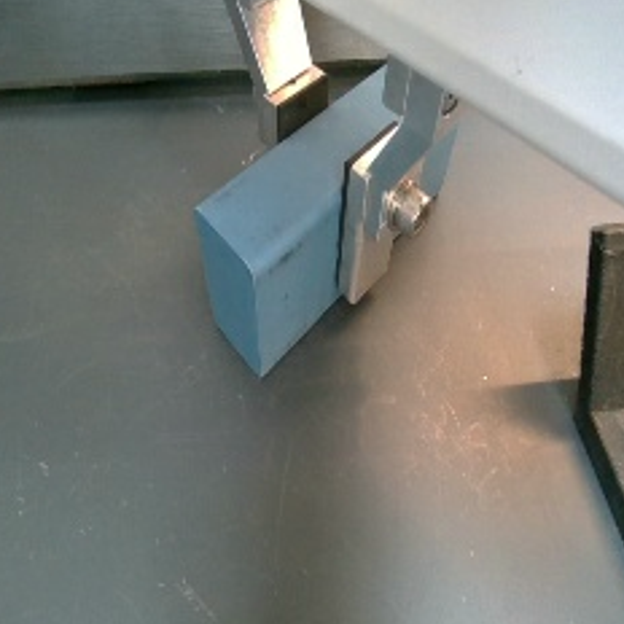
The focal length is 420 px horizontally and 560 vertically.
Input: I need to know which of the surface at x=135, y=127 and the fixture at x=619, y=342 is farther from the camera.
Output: the surface at x=135, y=127
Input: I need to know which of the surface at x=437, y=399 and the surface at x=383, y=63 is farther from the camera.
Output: the surface at x=383, y=63
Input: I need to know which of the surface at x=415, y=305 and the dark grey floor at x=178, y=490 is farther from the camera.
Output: the surface at x=415, y=305
